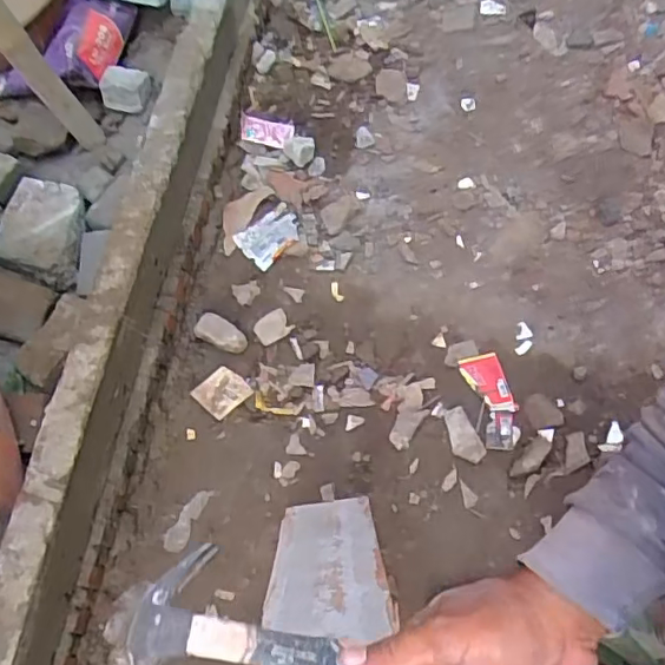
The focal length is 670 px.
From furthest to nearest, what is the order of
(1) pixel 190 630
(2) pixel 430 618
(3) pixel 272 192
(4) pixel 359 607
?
(3) pixel 272 192 → (4) pixel 359 607 → (1) pixel 190 630 → (2) pixel 430 618

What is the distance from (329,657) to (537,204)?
1.445 meters

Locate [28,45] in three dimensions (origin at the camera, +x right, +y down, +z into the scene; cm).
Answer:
(-56.3, -53.3, 123.4)

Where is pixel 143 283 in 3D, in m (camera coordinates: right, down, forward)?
(-0.374, -0.097, 1.316)

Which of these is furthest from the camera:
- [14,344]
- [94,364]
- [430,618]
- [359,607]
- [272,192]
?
[272,192]

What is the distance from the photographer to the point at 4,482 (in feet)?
3.558

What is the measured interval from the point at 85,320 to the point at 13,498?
32.0 centimetres

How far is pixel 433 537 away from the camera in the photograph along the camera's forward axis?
1.326 m

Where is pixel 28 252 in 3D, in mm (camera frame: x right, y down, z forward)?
(-621, -163, 1361)

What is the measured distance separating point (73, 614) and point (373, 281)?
921mm

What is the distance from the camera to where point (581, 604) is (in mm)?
394

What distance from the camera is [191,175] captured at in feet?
4.839

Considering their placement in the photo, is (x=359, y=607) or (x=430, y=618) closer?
(x=430, y=618)

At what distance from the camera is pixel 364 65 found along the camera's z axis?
179.2cm

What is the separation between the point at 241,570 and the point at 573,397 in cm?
78.3

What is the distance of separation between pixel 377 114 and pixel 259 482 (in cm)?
99.7

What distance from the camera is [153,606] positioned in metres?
0.452

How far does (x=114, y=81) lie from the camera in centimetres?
151.0

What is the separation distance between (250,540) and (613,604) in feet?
3.313

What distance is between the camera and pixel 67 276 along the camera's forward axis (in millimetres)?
1354

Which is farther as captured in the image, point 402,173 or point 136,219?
point 402,173

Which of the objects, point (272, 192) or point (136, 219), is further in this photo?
point (272, 192)

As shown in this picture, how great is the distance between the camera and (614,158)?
174.3cm
